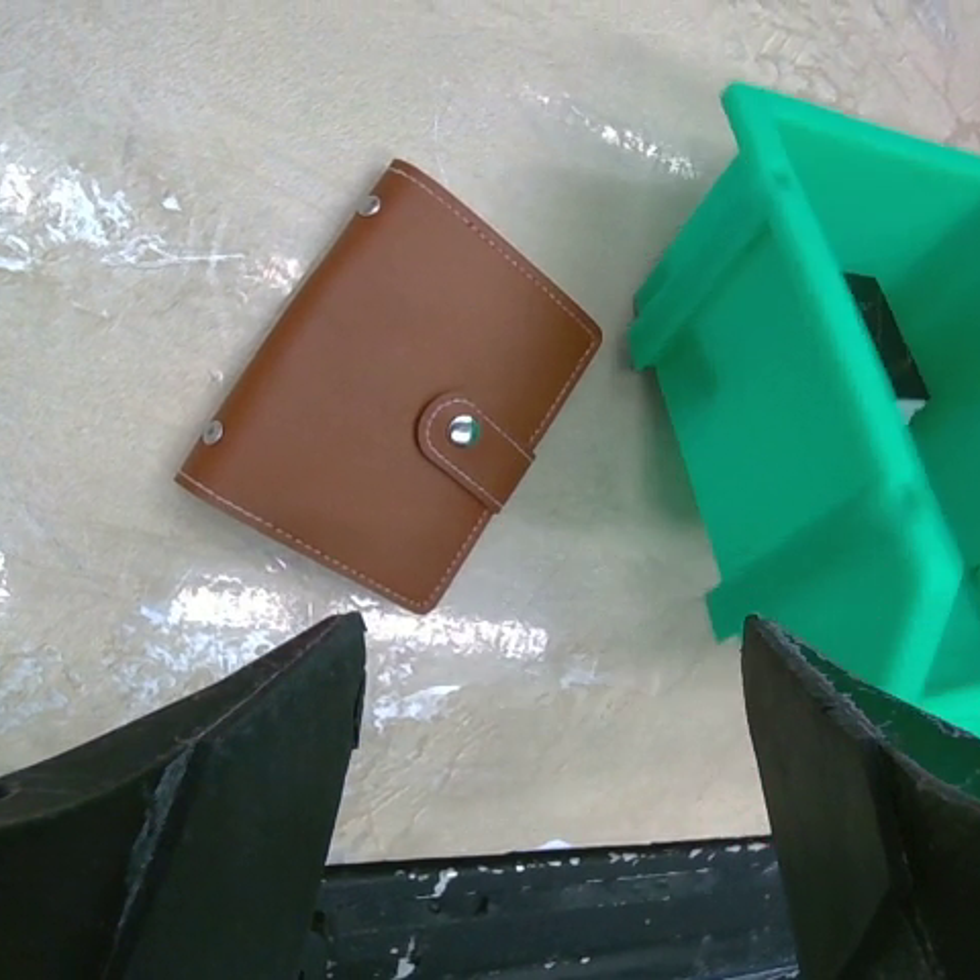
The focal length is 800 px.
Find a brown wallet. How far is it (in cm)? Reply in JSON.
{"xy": [393, 382], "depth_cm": 21.7}
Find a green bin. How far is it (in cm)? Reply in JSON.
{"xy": [787, 429], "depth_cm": 20.5}
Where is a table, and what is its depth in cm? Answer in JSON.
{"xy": [133, 123], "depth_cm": 19.2}
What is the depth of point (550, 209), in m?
0.248
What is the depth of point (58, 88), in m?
0.184
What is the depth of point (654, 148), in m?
0.261
